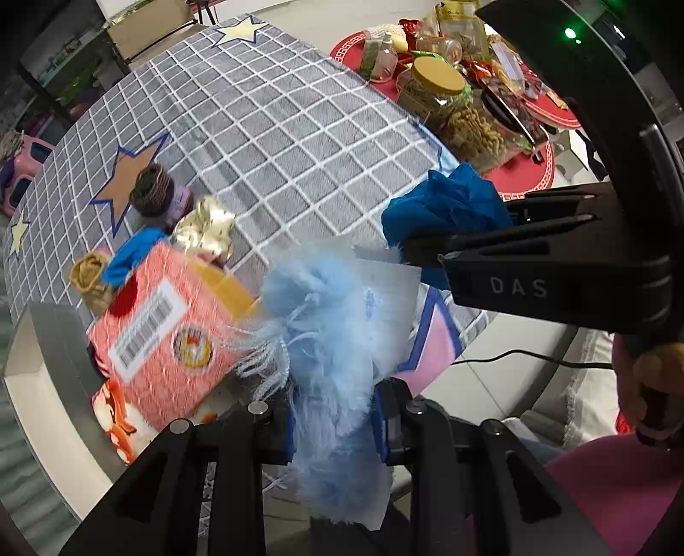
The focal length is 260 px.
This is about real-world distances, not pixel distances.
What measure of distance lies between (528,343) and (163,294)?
1176 mm

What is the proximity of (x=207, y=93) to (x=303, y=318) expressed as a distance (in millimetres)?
400

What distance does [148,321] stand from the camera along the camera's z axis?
107 mm

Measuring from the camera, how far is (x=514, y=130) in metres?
0.314

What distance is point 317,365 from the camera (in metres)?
0.083

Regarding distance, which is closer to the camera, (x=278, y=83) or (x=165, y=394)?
(x=165, y=394)

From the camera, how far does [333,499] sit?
8.1 centimetres

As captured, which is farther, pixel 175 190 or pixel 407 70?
pixel 407 70

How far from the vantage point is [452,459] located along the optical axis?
0.173ft

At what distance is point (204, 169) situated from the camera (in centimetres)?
26.5

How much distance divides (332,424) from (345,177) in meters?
0.263

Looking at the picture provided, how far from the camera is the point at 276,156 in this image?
0.898ft

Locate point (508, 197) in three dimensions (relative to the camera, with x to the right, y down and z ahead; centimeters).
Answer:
(42.6, -23.1, 51.5)

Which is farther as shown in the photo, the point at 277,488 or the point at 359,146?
the point at 359,146

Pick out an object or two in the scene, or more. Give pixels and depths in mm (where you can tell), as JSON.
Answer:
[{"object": "chair", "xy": [149, 34]}, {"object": "fluffy light-blue cloth", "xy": [329, 324], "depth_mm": 86}]

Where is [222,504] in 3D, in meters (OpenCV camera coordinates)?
(-0.025, 0.048, 0.040)

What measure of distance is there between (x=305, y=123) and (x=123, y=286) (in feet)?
0.925

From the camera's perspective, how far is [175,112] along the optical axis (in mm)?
266
